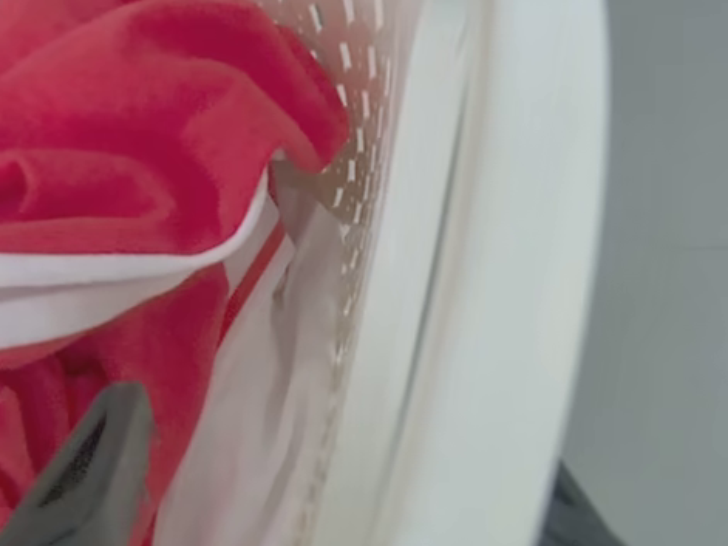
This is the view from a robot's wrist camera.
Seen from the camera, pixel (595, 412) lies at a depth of 20.7 centimeters.
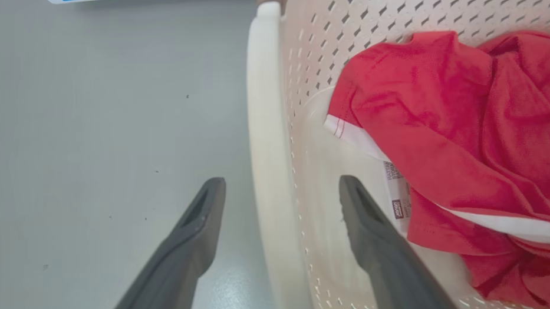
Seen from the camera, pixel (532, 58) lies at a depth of 19.5 centimeters.
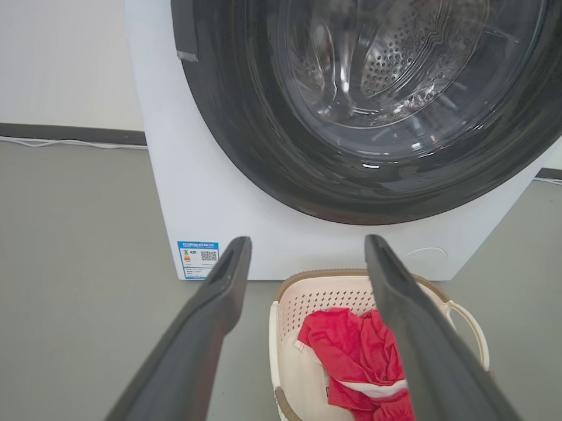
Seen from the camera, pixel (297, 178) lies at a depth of 42.7 centimeters.
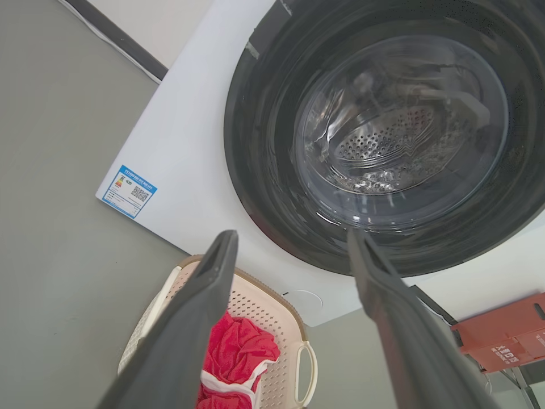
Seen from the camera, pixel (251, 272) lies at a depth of 64.5 centimeters.
